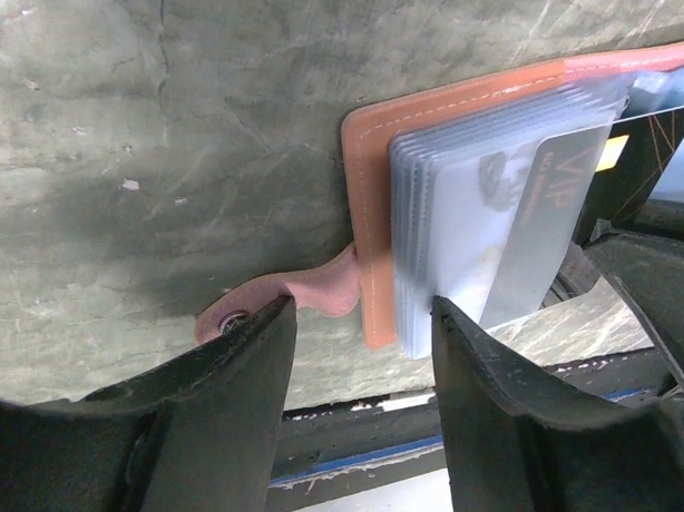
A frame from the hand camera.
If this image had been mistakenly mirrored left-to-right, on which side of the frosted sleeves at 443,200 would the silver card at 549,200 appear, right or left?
left

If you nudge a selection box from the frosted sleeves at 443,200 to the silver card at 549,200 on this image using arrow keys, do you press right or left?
right

